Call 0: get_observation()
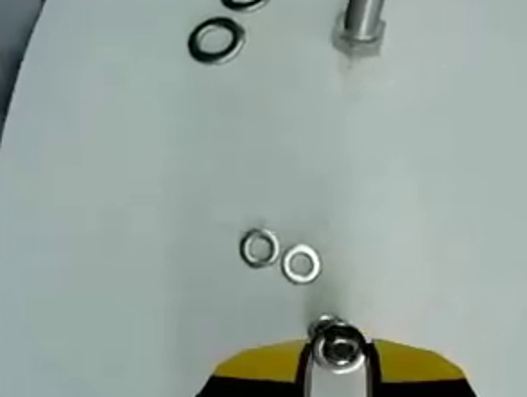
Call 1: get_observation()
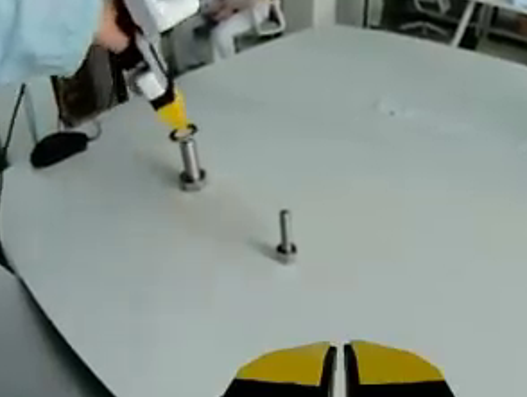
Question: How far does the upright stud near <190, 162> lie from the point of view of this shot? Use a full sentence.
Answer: The camera is separated from the upright stud near <190, 162> by 0.462m.

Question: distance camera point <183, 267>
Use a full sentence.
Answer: In this image, the depth of point <183, 267> is roughly 0.380m.

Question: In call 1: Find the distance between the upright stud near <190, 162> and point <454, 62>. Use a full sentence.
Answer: The real-world distance between the upright stud near <190, 162> and point <454, 62> is approximately 0.783m.

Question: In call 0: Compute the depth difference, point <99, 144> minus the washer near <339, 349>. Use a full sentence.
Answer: How much farther point <99, 144> is than the washer near <339, 349> from the camera: 0.088m.

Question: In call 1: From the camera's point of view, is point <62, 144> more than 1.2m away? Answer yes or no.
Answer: No

